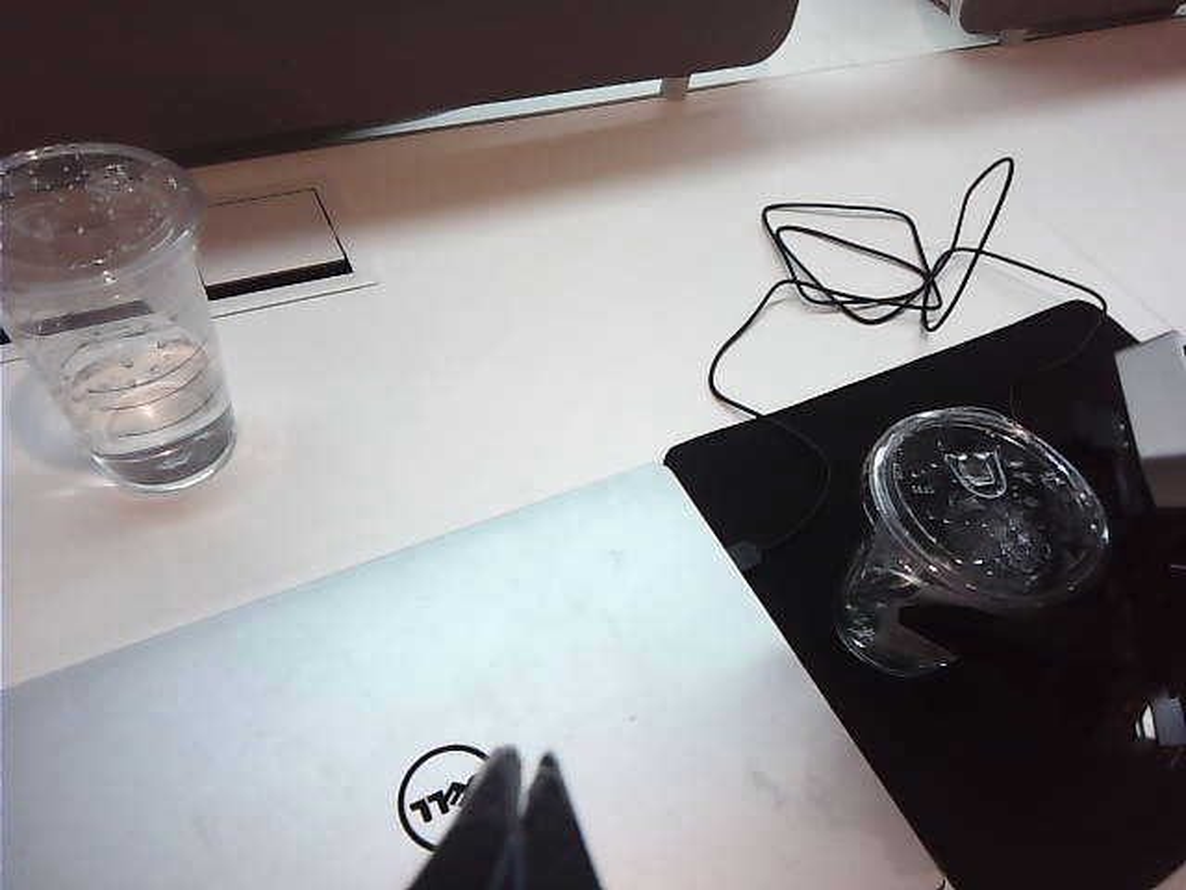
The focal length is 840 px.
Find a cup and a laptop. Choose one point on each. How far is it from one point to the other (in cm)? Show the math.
Cup: pixel (104, 310), depth ≈ 32.8 cm
Laptop: pixel (293, 740), depth ≈ 33.8 cm
Gap across the image ≈ 18.4 cm
Depth gap = 33.8 − 32.8 = 1.0 cm
Distance = √(gap across the image² + depth gap²) = √(18.4² + 1.0²) = 18.4 cm
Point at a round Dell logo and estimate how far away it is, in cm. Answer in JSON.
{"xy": [434, 783], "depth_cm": 33.4}
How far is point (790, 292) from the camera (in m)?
0.584
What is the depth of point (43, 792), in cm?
31.5
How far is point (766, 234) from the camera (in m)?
0.625
